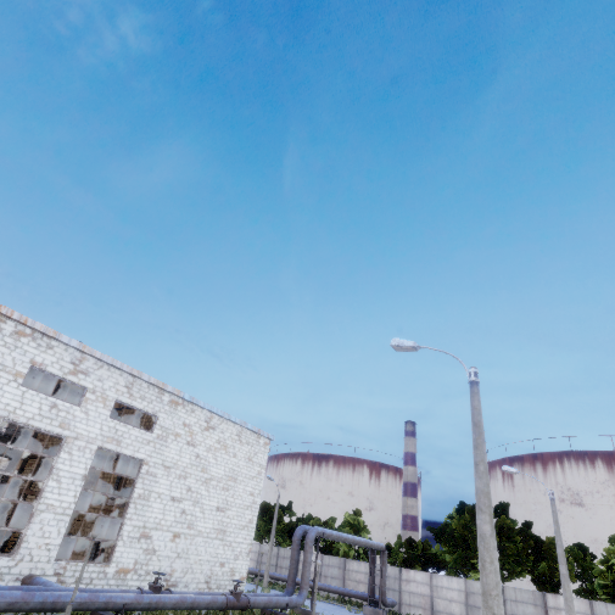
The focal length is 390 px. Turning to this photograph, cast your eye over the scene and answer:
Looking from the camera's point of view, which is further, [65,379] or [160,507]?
[160,507]

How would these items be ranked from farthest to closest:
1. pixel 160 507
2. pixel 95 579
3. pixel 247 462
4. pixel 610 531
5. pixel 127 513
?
pixel 610 531, pixel 247 462, pixel 160 507, pixel 127 513, pixel 95 579

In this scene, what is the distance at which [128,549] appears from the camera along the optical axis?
62.2ft

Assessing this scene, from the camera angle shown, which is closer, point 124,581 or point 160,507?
point 124,581

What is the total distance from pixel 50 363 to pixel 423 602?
118 feet

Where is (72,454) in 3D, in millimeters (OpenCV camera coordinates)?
(-11421, 7249, 17895)

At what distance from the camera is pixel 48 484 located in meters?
16.8

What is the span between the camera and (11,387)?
54.3 ft

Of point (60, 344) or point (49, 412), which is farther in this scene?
point (60, 344)

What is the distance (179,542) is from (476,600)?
85.2 ft

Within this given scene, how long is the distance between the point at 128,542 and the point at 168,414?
6916 mm

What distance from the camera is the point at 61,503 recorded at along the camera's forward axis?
16991 mm

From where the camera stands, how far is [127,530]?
19158 millimetres

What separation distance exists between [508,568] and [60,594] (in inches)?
1388

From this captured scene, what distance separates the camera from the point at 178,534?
21517 millimetres

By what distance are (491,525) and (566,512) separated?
307ft

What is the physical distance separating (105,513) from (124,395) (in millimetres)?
7521

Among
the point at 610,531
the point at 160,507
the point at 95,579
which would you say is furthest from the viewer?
the point at 610,531

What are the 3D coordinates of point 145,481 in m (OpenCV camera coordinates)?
(-9.06, 9.82, 20.62)

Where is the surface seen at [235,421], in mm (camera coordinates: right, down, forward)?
(-5185, 8327, 26926)

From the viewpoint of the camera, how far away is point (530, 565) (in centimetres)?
3232

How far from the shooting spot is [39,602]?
39.3 ft

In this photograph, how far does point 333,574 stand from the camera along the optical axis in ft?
126
